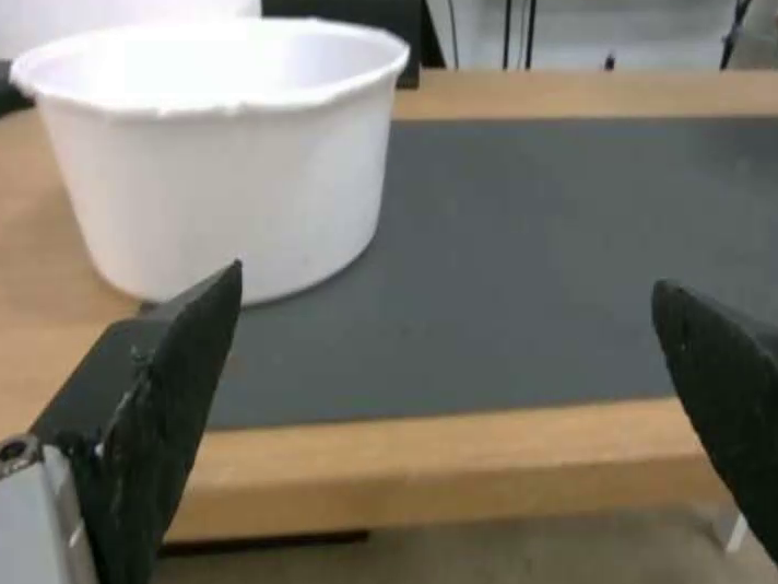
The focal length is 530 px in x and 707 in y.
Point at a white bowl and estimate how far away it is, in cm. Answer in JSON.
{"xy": [213, 144], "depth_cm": 25.9}
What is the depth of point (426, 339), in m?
0.284
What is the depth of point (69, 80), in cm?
33.1
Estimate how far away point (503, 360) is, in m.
0.272
